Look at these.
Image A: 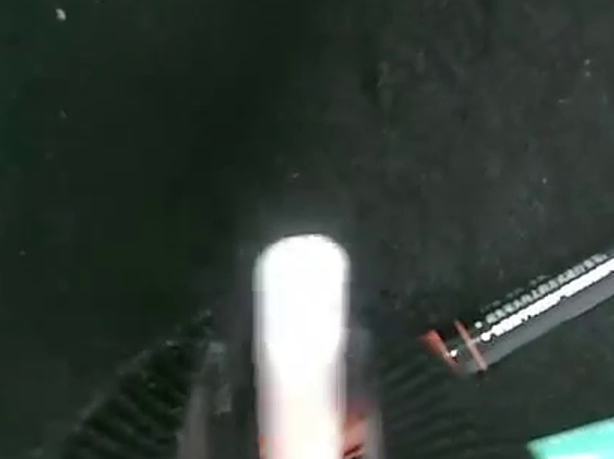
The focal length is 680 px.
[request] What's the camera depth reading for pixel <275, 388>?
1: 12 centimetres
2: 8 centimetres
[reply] 1
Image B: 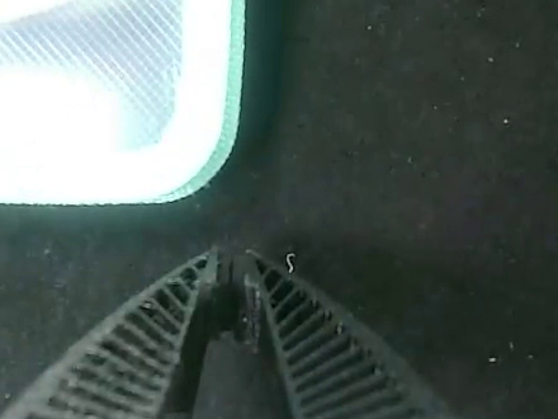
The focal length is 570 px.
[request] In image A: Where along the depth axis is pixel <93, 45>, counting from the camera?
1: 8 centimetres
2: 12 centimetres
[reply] 2
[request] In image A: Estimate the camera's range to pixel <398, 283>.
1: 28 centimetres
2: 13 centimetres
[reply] 2
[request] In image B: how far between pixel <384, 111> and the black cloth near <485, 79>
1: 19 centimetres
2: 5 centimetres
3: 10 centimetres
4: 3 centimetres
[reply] 4
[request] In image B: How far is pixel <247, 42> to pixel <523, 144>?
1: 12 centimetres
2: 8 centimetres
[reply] 2
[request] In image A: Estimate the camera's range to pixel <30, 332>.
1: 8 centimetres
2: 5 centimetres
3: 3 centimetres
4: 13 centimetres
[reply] 4
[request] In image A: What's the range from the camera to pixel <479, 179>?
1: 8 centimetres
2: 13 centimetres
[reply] 2
